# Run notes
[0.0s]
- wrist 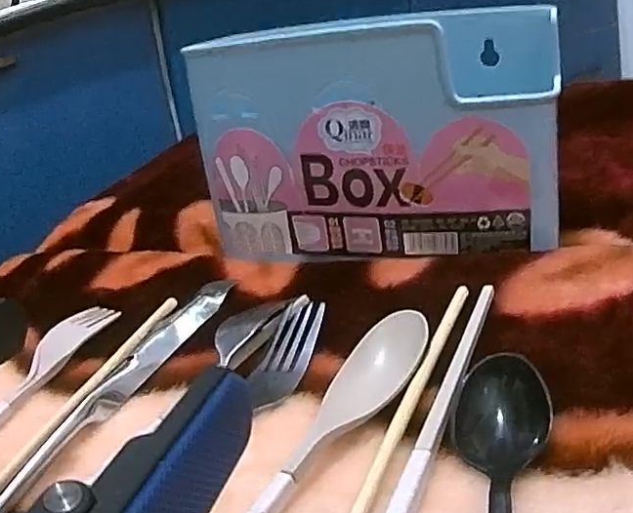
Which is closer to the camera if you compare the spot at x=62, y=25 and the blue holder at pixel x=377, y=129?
The blue holder at pixel x=377, y=129.
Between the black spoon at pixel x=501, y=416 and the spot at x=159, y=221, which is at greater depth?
The spot at x=159, y=221.
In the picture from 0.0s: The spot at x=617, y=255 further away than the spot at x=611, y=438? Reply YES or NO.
YES.
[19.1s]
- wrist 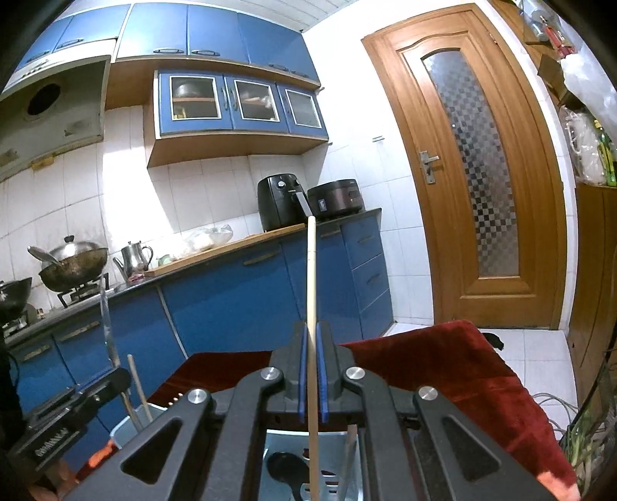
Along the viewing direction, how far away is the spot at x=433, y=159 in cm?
102.9 centimetres.
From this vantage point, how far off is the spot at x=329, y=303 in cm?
106.8 centimetres.
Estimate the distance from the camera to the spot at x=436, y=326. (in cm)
35.4 centimetres.
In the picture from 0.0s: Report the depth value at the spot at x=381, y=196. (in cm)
28.0 centimetres.
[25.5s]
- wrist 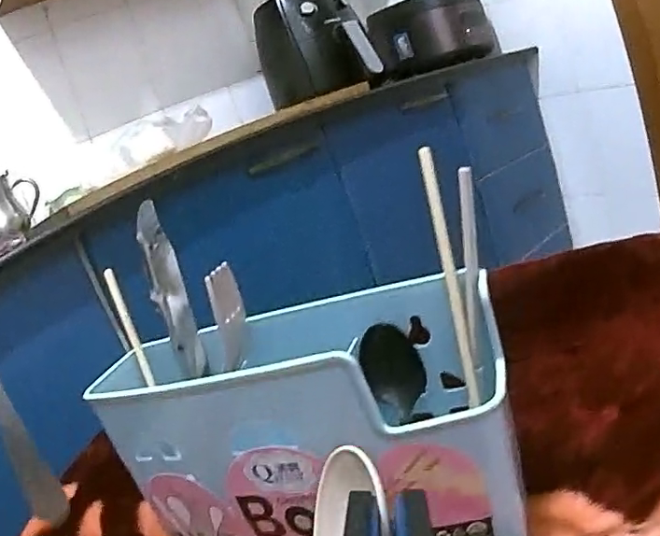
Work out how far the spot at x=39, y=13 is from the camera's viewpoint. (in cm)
112.8 centimetres.
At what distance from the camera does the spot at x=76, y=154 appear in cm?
120.2 centimetres.
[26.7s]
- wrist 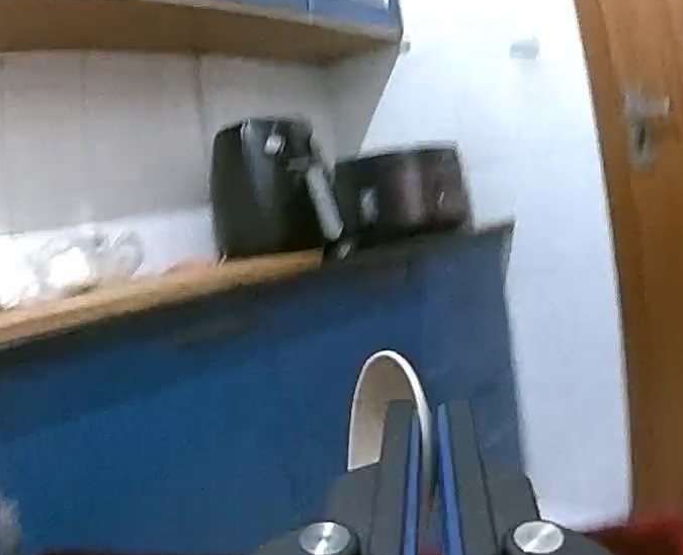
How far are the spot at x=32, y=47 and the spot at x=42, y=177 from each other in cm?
27.6 centimetres.
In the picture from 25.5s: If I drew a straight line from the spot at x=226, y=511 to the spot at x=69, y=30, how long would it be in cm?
129.3 centimetres.
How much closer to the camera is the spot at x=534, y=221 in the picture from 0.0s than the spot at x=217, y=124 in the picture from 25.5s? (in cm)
116.7 centimetres.
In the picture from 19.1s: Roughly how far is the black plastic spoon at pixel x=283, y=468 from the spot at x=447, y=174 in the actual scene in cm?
131.9 centimetres.
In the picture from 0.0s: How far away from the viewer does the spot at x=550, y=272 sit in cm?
23.8 centimetres.
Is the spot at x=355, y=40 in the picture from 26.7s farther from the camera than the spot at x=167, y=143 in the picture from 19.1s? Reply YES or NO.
YES.
